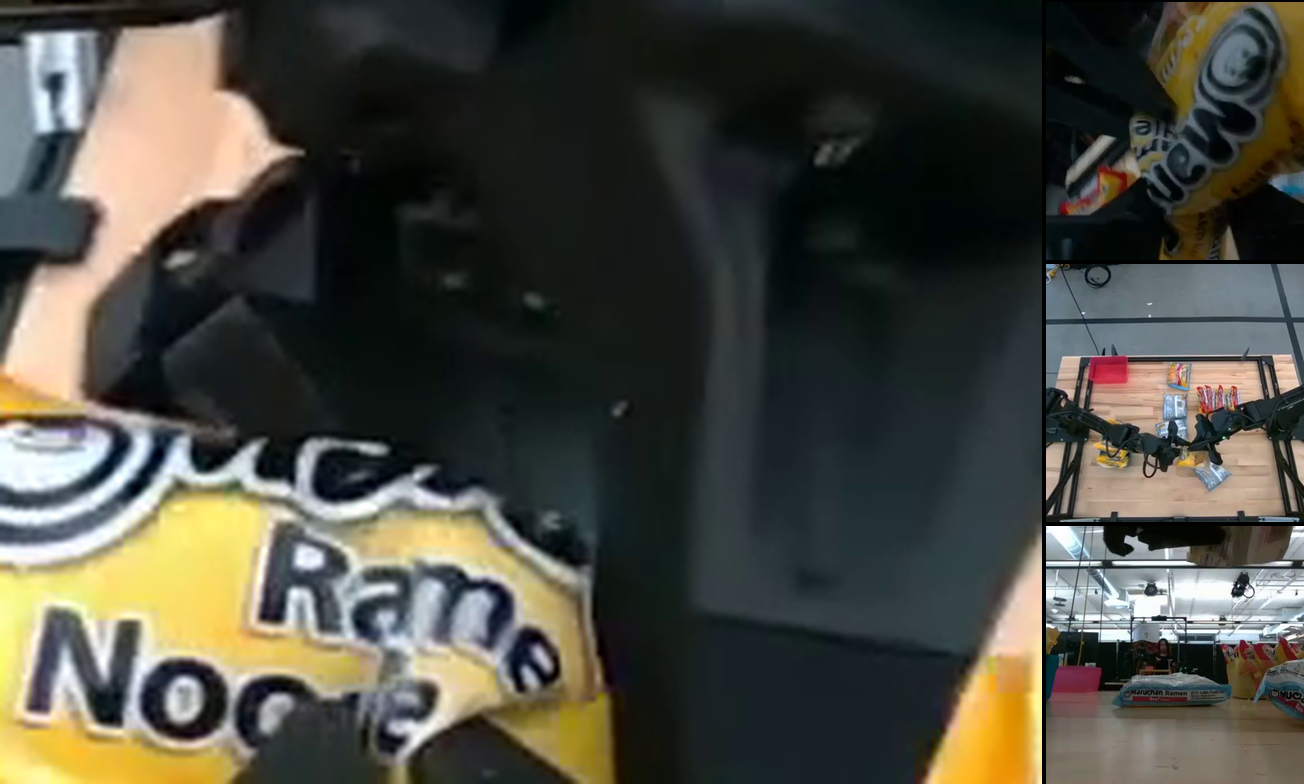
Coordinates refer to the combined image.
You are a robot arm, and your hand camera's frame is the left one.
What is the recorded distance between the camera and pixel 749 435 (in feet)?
0.369

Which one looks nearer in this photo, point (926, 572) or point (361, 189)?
point (926, 572)

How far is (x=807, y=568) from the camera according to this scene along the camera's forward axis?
0.369 ft

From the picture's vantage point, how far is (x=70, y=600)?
4.02 inches

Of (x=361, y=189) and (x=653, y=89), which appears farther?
(x=361, y=189)

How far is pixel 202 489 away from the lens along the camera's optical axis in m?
0.109

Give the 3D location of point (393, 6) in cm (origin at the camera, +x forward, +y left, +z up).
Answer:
(13.7, 1.2, 3.5)

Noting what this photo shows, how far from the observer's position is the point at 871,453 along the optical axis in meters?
0.117

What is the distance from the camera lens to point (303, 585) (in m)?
0.107

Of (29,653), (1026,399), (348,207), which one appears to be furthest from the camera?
(348,207)

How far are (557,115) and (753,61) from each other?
0.019 m

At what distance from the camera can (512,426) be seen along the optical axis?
0.481 ft

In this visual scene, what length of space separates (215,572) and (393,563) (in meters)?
0.013

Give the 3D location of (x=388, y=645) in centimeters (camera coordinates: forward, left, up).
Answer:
(10.6, 1.0, -1.8)

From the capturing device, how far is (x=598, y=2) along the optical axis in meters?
0.118

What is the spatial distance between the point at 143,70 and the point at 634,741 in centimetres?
48.1

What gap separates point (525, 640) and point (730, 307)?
0.029 m
